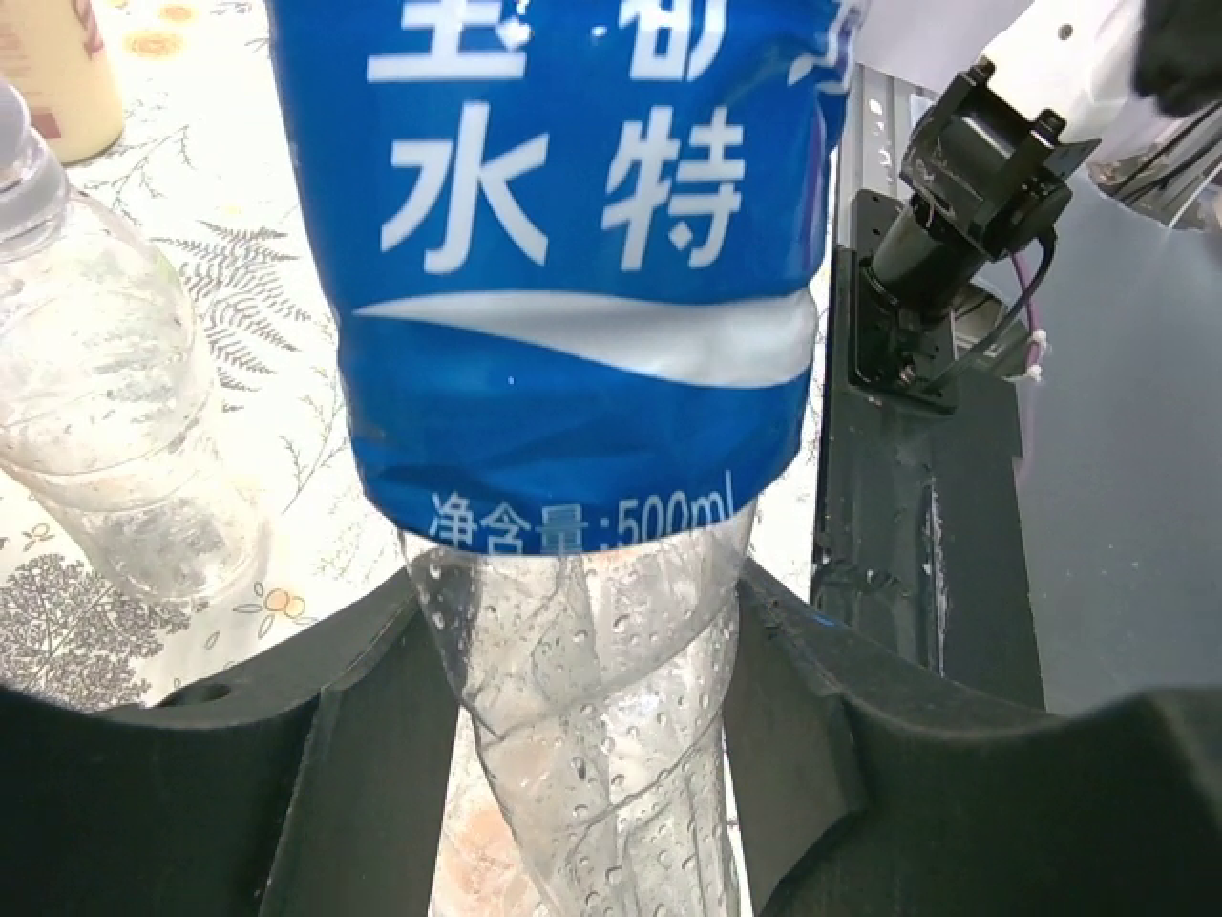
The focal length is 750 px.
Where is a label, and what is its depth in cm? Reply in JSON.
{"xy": [566, 199], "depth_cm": 5.9}
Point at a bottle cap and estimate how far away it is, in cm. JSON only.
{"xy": [31, 172], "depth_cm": 14.6}
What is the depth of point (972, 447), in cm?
45.0
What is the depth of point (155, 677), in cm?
28.2
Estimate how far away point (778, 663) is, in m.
0.091
